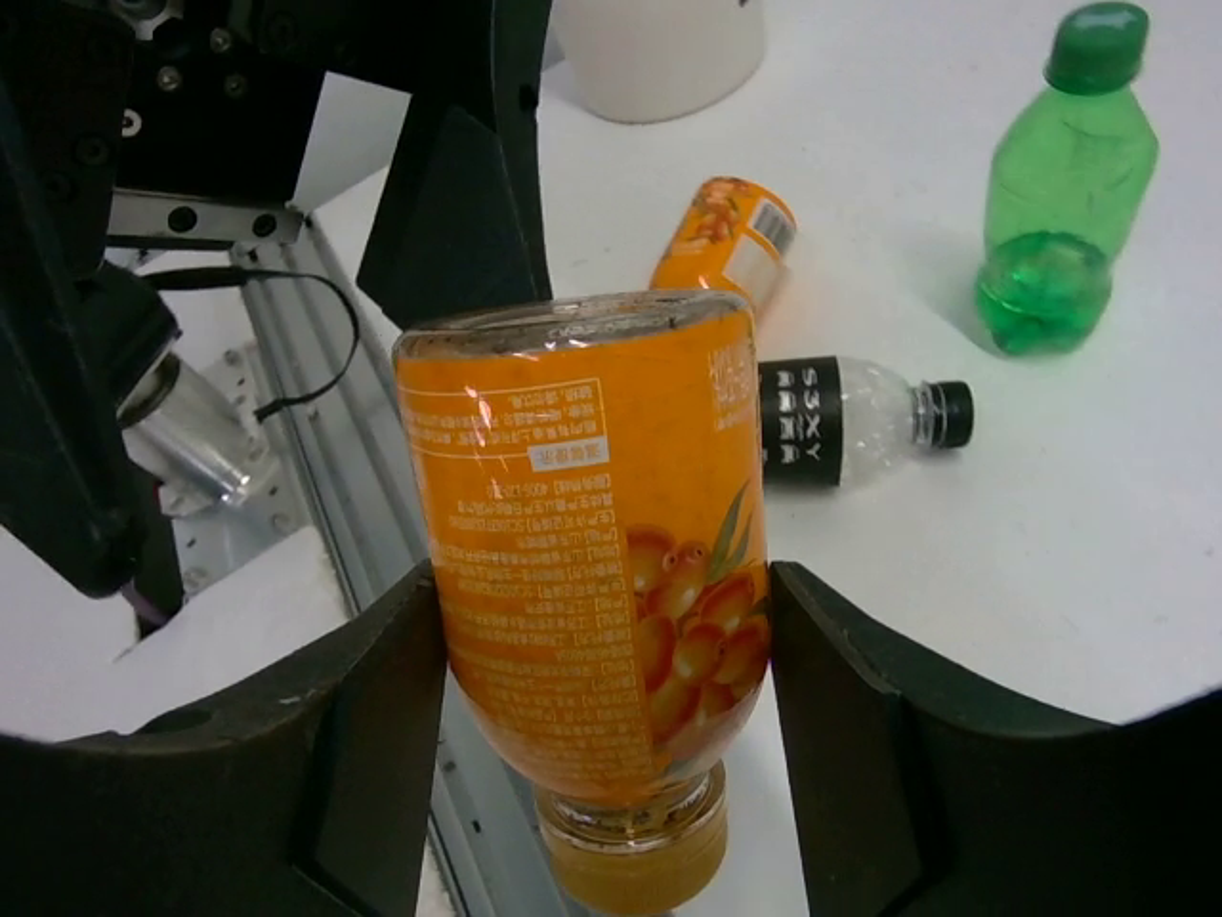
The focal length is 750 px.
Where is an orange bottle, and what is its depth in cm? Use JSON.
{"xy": [583, 434], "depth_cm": 10.7}
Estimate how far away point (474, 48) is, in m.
0.17
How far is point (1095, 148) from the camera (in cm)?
29.3
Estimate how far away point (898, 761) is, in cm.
7.5
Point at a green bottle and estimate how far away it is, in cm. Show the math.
Position in the image: (1075, 161)
Opposite edges: (995, 152), (1139, 203)
Apparent size = √((1139 − 995)² + (203 − 152)²) = 153 px
True size ≈ 6.2 cm
Distance = focal length × true size ÷ apparent size = 750 × 6.2 ÷ 153 = 30.4 cm
